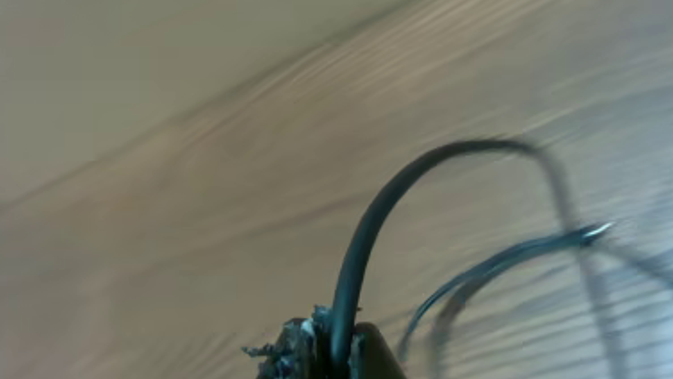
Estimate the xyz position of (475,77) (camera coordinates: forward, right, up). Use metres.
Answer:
(0.449, 0.109, 0.088)

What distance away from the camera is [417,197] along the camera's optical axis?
1.509 ft

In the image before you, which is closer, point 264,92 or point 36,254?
point 264,92

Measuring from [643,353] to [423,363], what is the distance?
14.7 cm

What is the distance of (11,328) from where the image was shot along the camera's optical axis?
2.728ft

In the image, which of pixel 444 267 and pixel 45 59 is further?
pixel 45 59

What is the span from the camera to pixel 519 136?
416 millimetres

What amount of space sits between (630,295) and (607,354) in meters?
0.038

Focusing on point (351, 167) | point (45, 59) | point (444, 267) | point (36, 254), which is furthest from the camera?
point (36, 254)

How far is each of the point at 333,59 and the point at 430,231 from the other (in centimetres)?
20.2

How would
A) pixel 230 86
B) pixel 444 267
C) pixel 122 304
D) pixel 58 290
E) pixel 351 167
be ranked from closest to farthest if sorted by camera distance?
pixel 444 267 < pixel 351 167 < pixel 230 86 < pixel 122 304 < pixel 58 290

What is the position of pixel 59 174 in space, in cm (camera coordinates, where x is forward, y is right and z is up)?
(83.0, -39.2, 2.3)

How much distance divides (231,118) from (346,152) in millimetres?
172

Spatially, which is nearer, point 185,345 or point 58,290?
point 185,345

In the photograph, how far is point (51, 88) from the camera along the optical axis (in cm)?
61.4

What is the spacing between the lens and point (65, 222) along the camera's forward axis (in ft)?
2.648

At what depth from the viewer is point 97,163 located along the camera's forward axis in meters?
0.789

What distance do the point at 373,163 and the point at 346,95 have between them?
7.7cm

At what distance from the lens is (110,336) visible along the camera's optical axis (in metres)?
0.678

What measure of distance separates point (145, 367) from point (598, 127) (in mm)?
498

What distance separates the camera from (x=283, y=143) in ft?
1.867

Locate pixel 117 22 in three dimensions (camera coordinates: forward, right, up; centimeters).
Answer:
(51.6, -19.8, 15.2)

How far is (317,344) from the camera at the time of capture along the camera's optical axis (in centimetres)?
8.4
